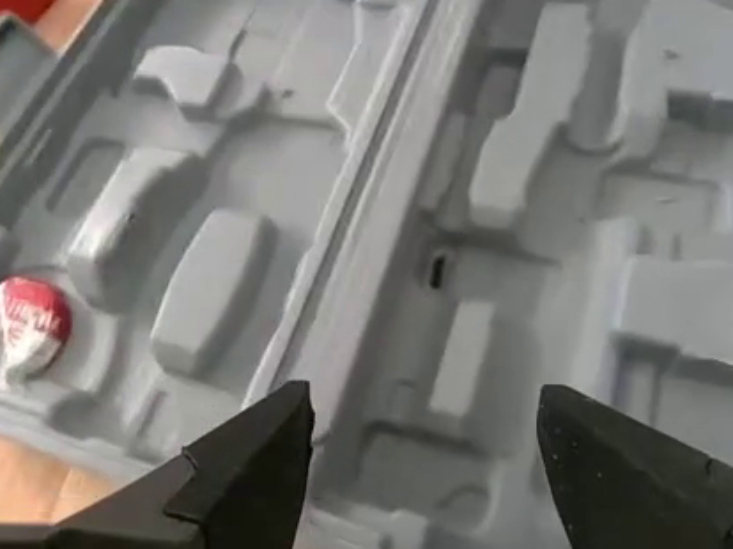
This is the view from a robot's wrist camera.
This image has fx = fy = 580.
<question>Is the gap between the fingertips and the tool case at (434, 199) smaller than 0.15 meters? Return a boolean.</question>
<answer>true</answer>
